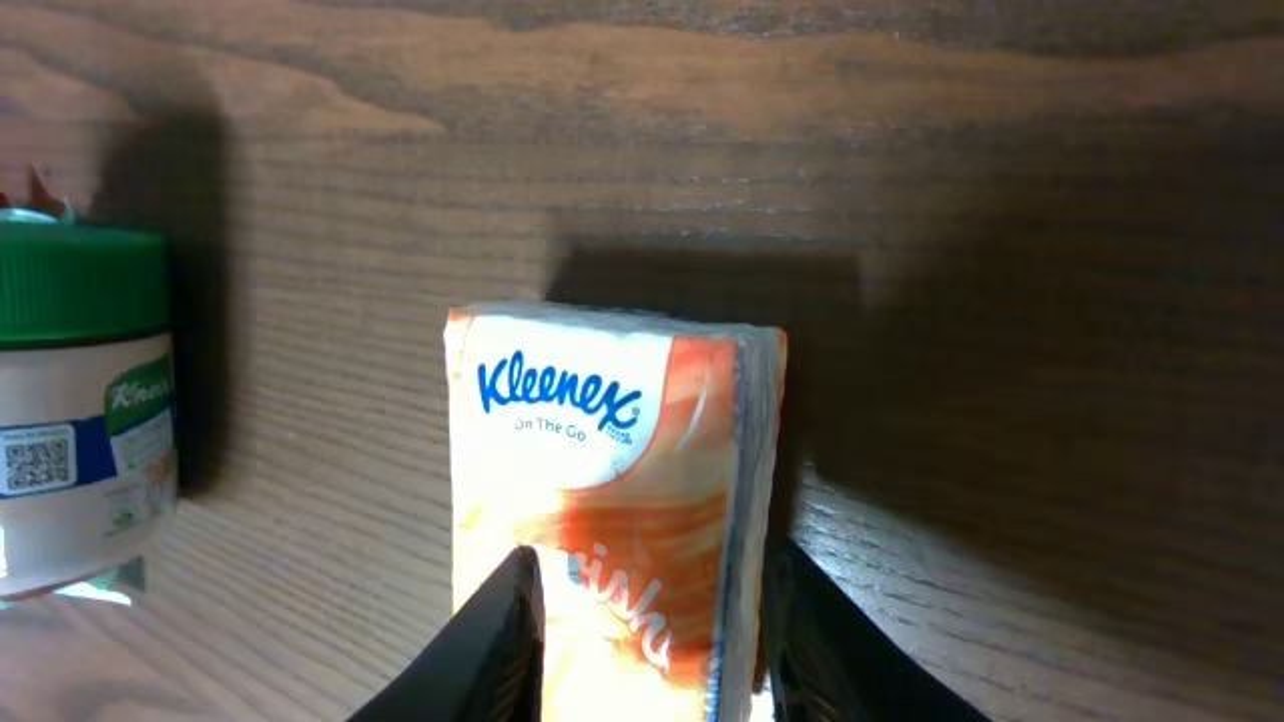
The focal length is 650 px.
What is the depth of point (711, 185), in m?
0.114
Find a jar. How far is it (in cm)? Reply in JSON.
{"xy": [87, 374], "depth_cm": 15.0}
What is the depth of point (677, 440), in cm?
9.0
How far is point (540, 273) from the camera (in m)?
0.132
